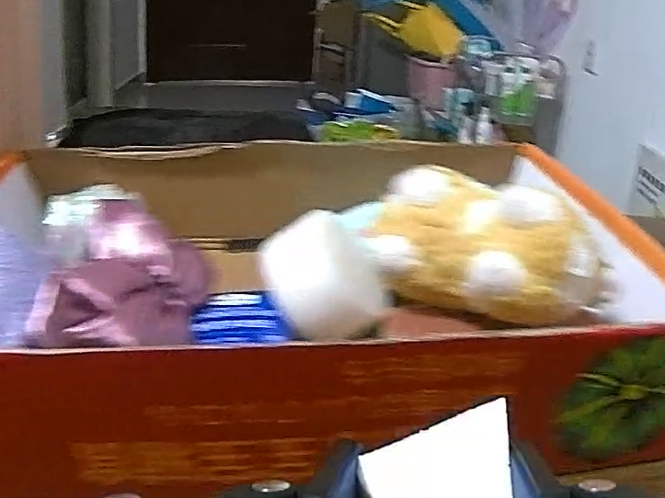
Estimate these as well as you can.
**Is a leftward sweep from the image centre the one that risks meeting the red cardboard box at <166, 423>?**
yes

**Looking at this photo, which side of the yellow plush toy holds the white sponge block at <319, 274>, right or left?**
left

**Suppose a tracker confused the two and placed the yellow plush toy at the white sponge block at <319, 274>'s location. In the image, is its error toward the right or left?**
left

